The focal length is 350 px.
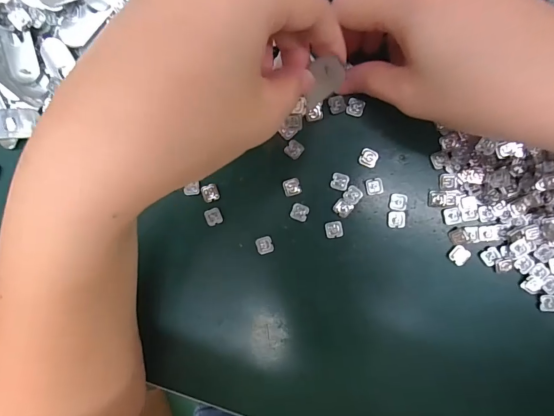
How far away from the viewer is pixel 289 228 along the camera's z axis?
0.226 metres

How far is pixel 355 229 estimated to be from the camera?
0.730 ft

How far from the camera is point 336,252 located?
0.224 m

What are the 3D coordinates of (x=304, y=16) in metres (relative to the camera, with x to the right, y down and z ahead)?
(0.011, -0.074, 0.137)

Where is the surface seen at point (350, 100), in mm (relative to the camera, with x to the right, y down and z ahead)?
(45, -66, 218)

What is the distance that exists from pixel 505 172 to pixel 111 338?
234 mm

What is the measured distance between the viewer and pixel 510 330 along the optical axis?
0.221m

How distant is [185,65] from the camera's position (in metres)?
0.106

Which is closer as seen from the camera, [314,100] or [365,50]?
[314,100]

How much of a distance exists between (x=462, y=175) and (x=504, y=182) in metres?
0.024

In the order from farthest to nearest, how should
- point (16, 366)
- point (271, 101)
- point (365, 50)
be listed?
point (365, 50)
point (16, 366)
point (271, 101)

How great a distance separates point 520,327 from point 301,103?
7.59 inches

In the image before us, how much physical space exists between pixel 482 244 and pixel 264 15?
187 millimetres

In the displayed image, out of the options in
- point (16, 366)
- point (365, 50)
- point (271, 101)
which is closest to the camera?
point (271, 101)

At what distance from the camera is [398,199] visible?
0.719 feet

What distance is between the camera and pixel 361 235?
0.731 ft

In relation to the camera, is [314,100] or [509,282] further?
[509,282]

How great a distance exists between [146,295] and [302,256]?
4.07 inches

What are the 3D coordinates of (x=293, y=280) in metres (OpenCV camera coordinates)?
(0.011, 0.047, 0.230)

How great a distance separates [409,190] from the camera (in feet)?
0.723

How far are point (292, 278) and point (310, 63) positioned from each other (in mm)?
129

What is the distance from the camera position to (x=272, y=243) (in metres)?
0.226

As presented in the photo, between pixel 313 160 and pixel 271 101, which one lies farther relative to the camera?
pixel 313 160
